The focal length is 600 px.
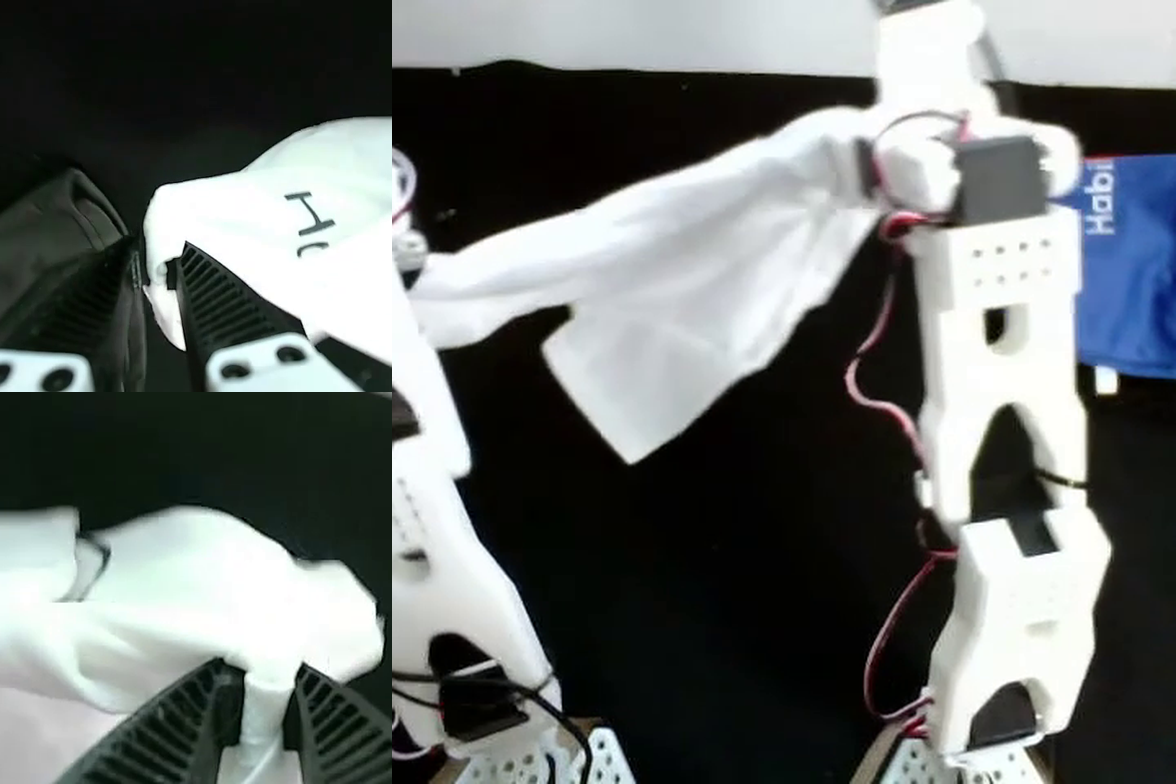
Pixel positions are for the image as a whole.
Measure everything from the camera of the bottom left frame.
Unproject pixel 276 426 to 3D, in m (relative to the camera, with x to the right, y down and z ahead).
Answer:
(0.050, -0.102, 0.375)

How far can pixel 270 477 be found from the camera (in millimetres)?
364

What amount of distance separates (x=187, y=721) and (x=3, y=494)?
11.58 inches

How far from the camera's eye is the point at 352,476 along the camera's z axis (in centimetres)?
36.1

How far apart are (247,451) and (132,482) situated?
72 mm

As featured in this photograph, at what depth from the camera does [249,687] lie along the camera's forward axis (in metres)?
0.130

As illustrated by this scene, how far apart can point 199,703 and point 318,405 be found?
30.0 centimetres

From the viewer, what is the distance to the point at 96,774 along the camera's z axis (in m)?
0.100

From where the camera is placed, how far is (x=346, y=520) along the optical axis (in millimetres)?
353

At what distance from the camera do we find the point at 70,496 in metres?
0.371

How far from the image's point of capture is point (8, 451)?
0.383 meters

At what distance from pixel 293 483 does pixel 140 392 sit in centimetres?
11.4

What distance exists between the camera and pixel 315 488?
0.360 metres

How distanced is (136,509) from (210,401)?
3.38 inches

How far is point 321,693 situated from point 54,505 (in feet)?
0.921

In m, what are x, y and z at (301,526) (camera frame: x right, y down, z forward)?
(0.062, -0.037, 0.354)

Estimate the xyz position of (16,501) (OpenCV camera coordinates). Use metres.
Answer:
(-0.104, -0.051, 0.372)

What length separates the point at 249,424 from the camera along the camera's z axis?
1.236 feet
